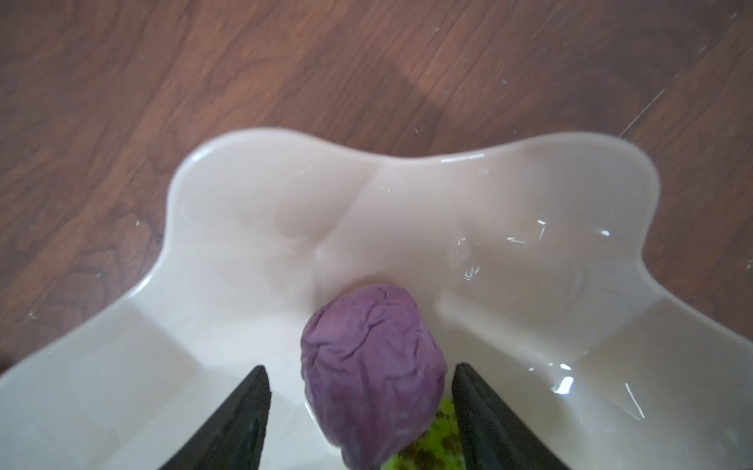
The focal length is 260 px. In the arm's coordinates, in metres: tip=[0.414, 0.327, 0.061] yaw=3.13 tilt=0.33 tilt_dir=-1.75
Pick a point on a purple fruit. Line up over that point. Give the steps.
Purple fruit: pixel (372, 359)
Going straight down, the gripper lands at: (369, 382)
Offset right in the image ≈ 0.001 m
Offset up in the image ≈ 0.012 m
Image right, in the arm's axes = (cos(yaw), sin(yaw)) = (cos(3.13), sin(3.13)) = (-1.000, 0.012)
Image up, in the arm's axes = (-sin(yaw), cos(yaw)) = (-0.012, -1.000)
Move = offset right * image right + offset up * image up = 0.001 * (-1.000, 0.012) + 0.012 * (-0.012, -1.000) = (-0.001, -0.012) m
New position = tip + move = (0.414, 0.327) + (-0.001, -0.012) = (0.413, 0.315) m
Distance to move = sqrt((-0.001)^2 + (-0.012)^2) = 0.012 m
Lined up already (within 0.02 m)? 0.012 < 0.02, so yes
